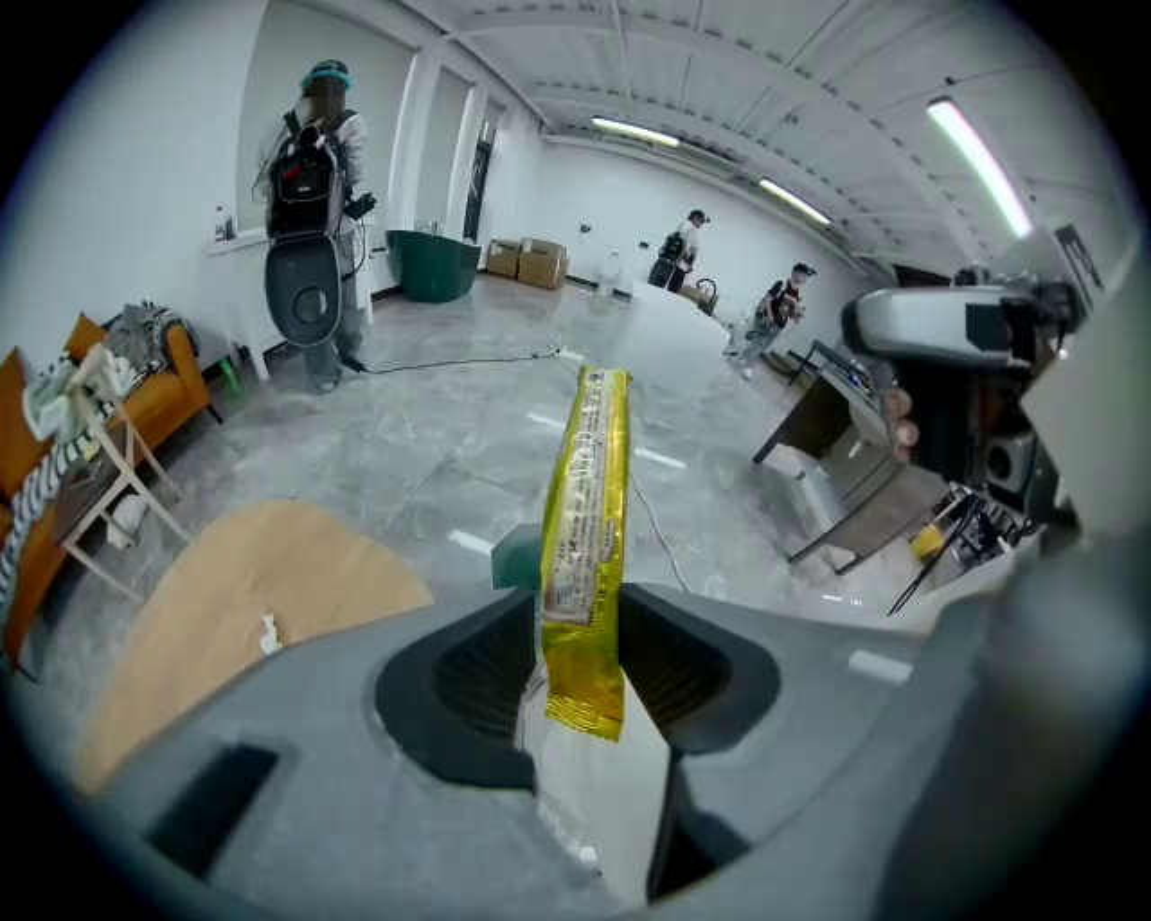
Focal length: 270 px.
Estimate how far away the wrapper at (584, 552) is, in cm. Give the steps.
True span ≈ 3.5 cm
Edge pixels: (541, 551), (624, 553)
Span in the image = √((624 - 541)² + (553 - 551)²) = 83 px
Depth = focal length × true span / span in the image = 270 × 3.5 / 83 = 11.4 cm
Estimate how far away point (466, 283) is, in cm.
257.9
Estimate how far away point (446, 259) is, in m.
2.023
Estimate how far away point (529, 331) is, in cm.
222.8
